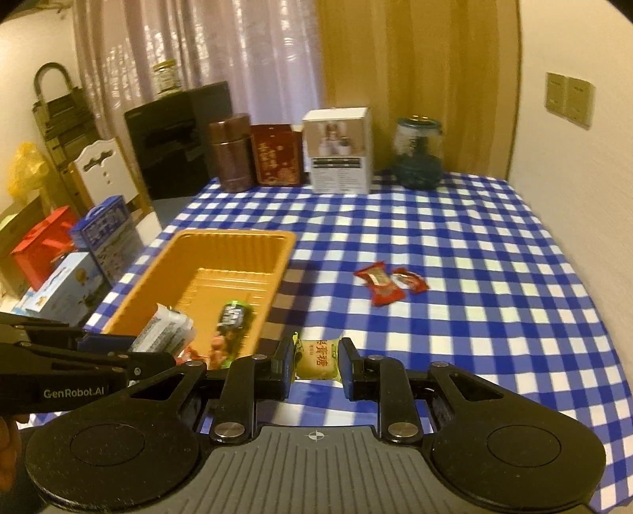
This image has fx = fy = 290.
Estimate depth: pixel (198, 210).
Its depth is about 0.674 metres.
Depth to pixel (251, 84), please.
It's 1.352 metres away.
I want to know how far pixel (198, 210) is from pixel (97, 259).
They're about 0.462 metres apart.
Pixel (539, 198) and pixel (97, 259): which is further from the camera?
Pixel (97, 259) is the farther one.
I'd like to know the distance between pixel (113, 212) and pixel (251, 84).
About 1.033 metres, straight-line.
How far does the camera sit from pixel (264, 194)?
Around 0.706 metres.
Checking: how far is pixel (113, 212) from my camera right now?
0.841 metres or so.
camera to pixel (537, 178) distance pls
Approximately 0.522 metres.
